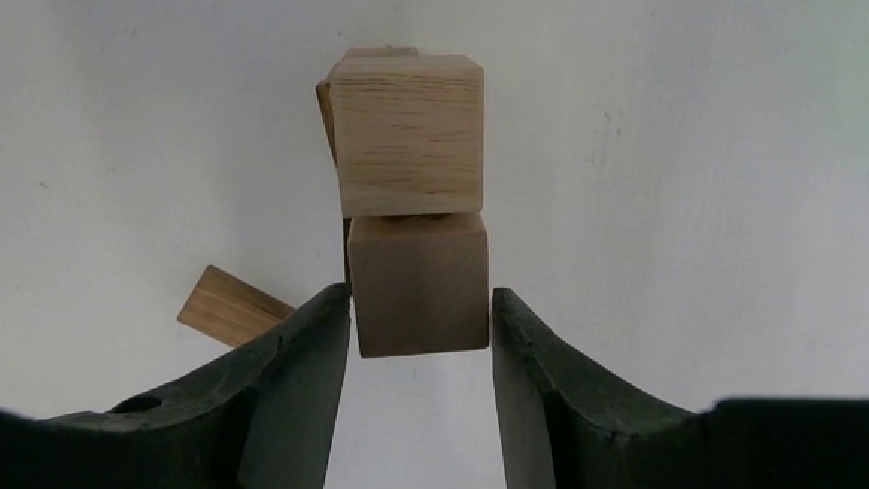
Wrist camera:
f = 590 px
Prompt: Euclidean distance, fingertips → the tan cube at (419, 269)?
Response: About 22 millimeters

